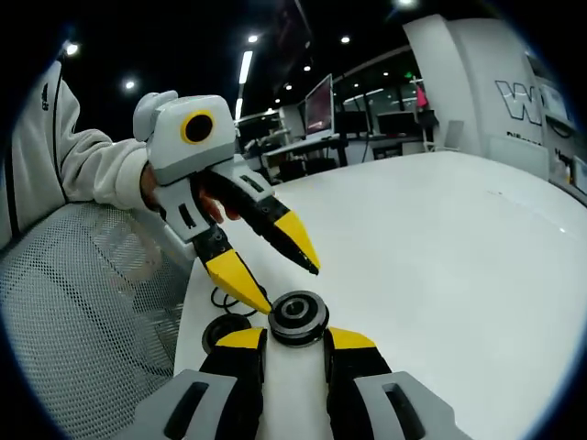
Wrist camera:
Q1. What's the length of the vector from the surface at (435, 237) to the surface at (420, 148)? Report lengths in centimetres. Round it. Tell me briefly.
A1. ~236 cm

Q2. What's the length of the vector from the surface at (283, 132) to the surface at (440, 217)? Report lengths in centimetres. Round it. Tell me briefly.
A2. ~412 cm

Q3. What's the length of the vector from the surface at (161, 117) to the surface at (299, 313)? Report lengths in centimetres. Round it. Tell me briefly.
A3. ~16 cm

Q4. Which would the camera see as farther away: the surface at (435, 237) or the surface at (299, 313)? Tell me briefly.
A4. I think the surface at (435, 237).

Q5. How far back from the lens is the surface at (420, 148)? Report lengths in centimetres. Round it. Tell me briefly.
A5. Depth: 182 cm.

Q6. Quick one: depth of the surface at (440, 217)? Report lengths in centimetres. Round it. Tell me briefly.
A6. About 22 cm from the camera.

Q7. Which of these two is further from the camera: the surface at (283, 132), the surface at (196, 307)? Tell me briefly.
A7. The surface at (283, 132) is the more distant one.

